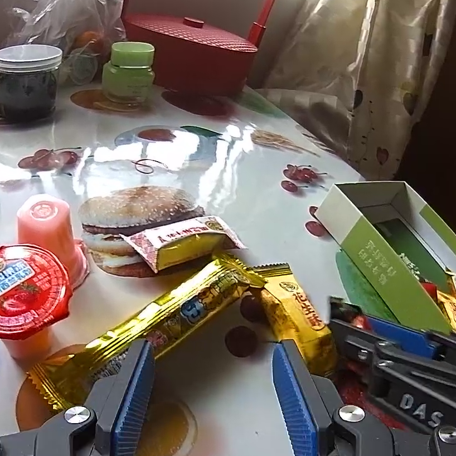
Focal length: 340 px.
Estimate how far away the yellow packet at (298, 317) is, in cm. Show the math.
Actual size ≈ 2.9 cm
Edges: (272, 334), (314, 307)
Size in pixels = √((314 - 272)² + (334 - 307)²) = 50 px
Distance from the camera = focal length · actual size / size in pixels = 340 · 2.9 / 50 = 19.7 cm
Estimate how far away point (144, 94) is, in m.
0.353
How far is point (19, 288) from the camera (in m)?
0.120
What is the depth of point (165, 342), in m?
0.151
